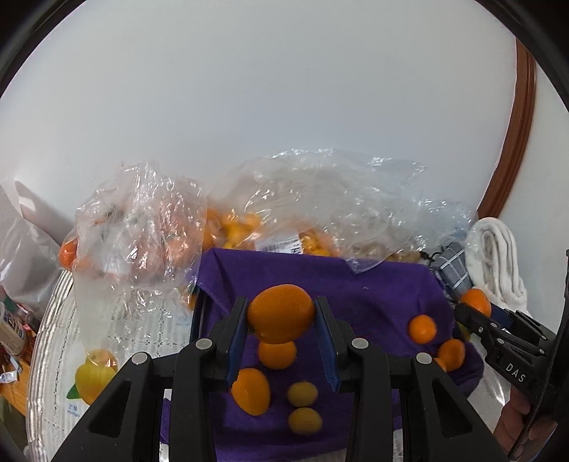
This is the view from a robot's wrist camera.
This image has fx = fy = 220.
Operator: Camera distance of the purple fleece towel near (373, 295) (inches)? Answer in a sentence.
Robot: Measured from the camera, the purple fleece towel near (373, 295) is 10.8 in away.
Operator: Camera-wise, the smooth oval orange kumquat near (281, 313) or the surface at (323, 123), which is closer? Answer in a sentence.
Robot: Between the smooth oval orange kumquat near (281, 313) and the surface at (323, 123), the one more in the foreground is the smooth oval orange kumquat near (281, 313).
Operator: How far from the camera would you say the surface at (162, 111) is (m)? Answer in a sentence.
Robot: The camera is separated from the surface at (162, 111) by 0.221 m.
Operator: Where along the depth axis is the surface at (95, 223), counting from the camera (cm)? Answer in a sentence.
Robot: From the viewpoint of this photo, the surface at (95, 223) is 17.8 cm away.
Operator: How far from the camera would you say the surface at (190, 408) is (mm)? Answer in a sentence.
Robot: The surface at (190, 408) sits 45 mm from the camera.
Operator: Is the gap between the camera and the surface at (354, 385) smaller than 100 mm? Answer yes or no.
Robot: Yes
